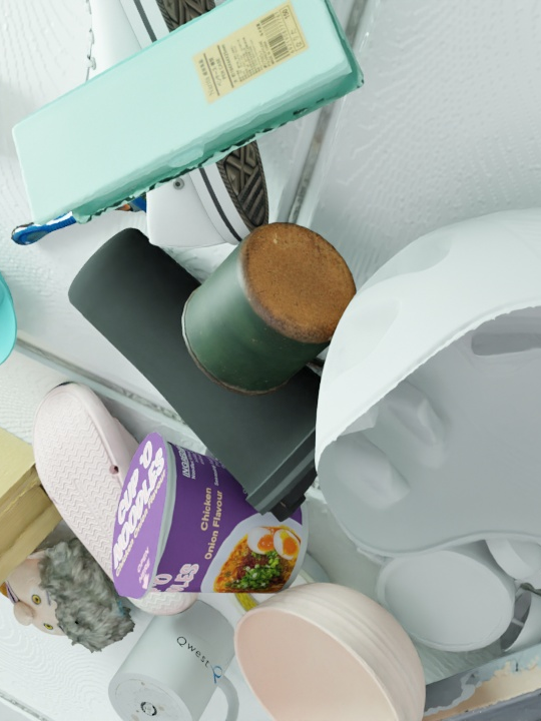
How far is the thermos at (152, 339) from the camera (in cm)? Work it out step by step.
Edges: (105, 242), (315, 476)
Real span across the line of sight ≈ 22.3 cm
Apparent span = √((315 − 105)² + (476 − 242)²) = 314 px
Focal length ≈ 920 px
Depth = focal length × real span ÷ apparent span = 920 × 22.3 ÷ 314 = 65.3 cm
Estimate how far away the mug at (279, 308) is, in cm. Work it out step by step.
Edges: (332, 245), (205, 374)
Real span across the line of sight ≈ 11.3 cm
Apparent span = √((332 − 205)² + (374 − 245)²) = 181 px
Depth = focal length × real span ÷ apparent span = 920 × 11.3 ÷ 181 = 57.4 cm
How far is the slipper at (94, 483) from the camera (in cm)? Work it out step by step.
Edges: (58, 384), (149, 614)
Real span across the line of sight ≈ 21.2 cm
Apparent span = √((149 − 58)² + (614 − 384)²) = 247 px
Depth = focal length × real span ÷ apparent span = 920 × 21.2 ÷ 247 = 79.0 cm
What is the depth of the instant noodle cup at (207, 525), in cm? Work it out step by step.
Edges: (113, 525), (304, 525)
Real span across the line of sight ≈ 14.4 cm
Apparent span = 304 − 113 = 191 px
Depth = focal length × real span ÷ apparent span = 920 × 14.4 ÷ 191 = 69.4 cm
